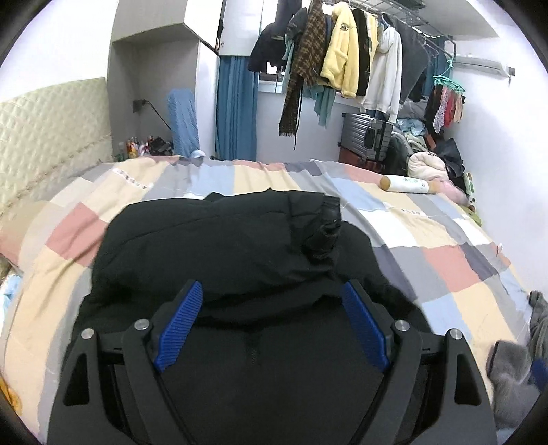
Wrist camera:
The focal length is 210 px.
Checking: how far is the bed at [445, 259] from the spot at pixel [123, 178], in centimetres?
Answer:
They're about 106.9 centimetres apart.
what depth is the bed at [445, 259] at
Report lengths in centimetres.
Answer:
I'd estimate 45.6 centimetres.
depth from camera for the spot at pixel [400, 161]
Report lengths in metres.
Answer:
1.644 metres from the camera.
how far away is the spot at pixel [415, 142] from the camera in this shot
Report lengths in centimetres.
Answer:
Approximately 154.4 centimetres.
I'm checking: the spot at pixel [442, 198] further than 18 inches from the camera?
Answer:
Yes.
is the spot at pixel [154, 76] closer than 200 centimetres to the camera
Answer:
Yes.
